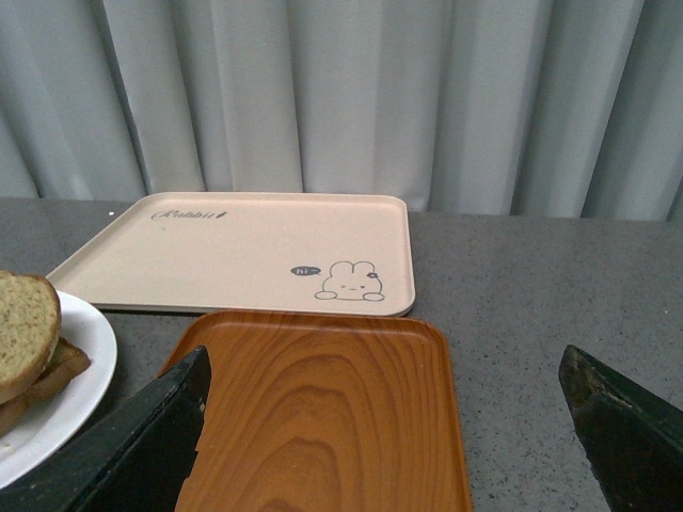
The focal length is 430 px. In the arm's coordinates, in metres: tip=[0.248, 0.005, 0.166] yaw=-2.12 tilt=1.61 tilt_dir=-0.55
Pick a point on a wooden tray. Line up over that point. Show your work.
Wooden tray: pixel (333, 408)
Spot straight below the gripper: below the image
Error right in the image ≈ -0.020 m
Error up in the image ≈ 0.147 m
Image right, in the arm's axes = (cos(yaw), sin(yaw)) = (cos(-2.12), sin(-2.12)) = (-0.522, -0.853)
Image up, in the arm's axes = (-sin(yaw), cos(yaw)) = (0.853, -0.522)
Move = error right · image right + error up · image up = -0.020 · (-0.522, -0.853) + 0.147 · (0.853, -0.522) = (0.136, -0.060) m
Goal = tip + move = (0.248, 0.005) + (0.136, -0.060) = (0.384, -0.055) m
Distance to move = √(0.136² + (-0.060)²) = 0.149 m
Lined up before the move (within 0.02 m)? 0.149 ≥ 0.02, so no
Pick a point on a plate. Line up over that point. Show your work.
Plate: pixel (50, 421)
Spot straight below the gripper: below the image
Error right in the image ≈ -0.211 m
Error up in the image ≈ 0.122 m
Image right, in the arm's axes = (cos(yaw), sin(yaw)) = (cos(-2.12), sin(-2.12)) = (-0.522, -0.853)
Image up, in the arm's axes = (-sin(yaw), cos(yaw)) = (0.853, -0.522)
Move = error right · image right + error up · image up = -0.211 · (-0.522, -0.853) + 0.122 · (0.853, -0.522) = (0.214, 0.116) m
Goal = tip + move = (0.248, 0.005) + (0.214, 0.116) = (0.462, 0.121) m
Distance to move = √(0.214² + 0.116²) = 0.243 m
Lined up before the move (within 0.02 m)? 0.243 ≥ 0.02, so no
